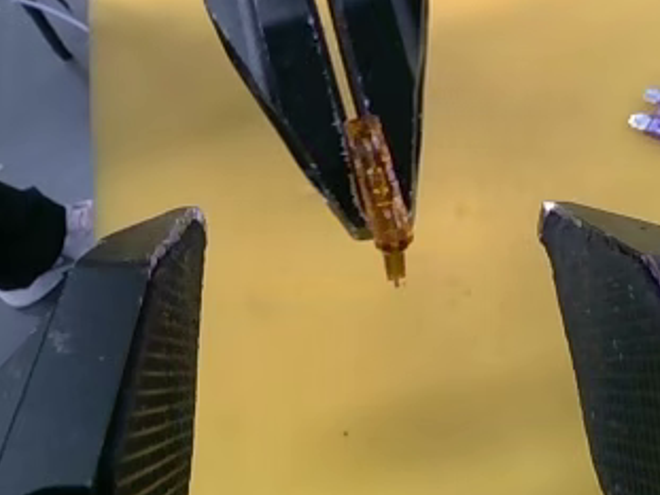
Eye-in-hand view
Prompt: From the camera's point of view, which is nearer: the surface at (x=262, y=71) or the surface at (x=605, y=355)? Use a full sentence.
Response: In the depth comparison of the surface at (x=262, y=71) and the surface at (x=605, y=355), the closer one is the surface at (x=605, y=355).

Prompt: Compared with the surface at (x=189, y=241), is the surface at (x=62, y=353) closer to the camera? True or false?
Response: true

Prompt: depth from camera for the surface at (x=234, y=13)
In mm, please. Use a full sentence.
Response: The estimated depth of the surface at (x=234, y=13) from the camera is 116 mm.

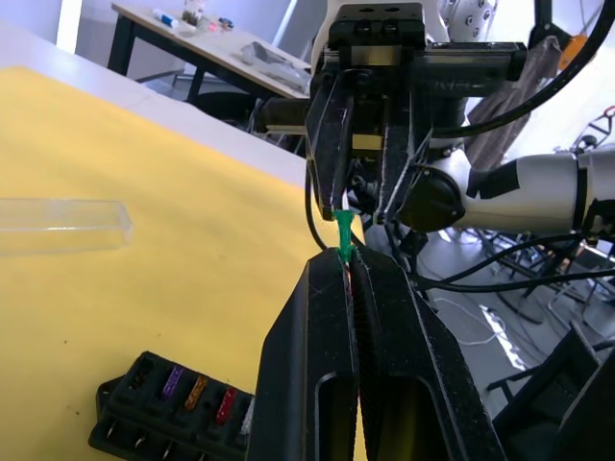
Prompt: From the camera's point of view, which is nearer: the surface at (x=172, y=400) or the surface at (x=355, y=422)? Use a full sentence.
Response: In the depth comparison of the surface at (x=172, y=400) and the surface at (x=355, y=422), the closer one is the surface at (x=355, y=422).

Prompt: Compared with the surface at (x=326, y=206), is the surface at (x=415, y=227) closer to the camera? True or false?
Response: false

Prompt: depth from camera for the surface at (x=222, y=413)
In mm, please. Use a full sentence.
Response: The estimated depth of the surface at (x=222, y=413) from the camera is 200 mm.

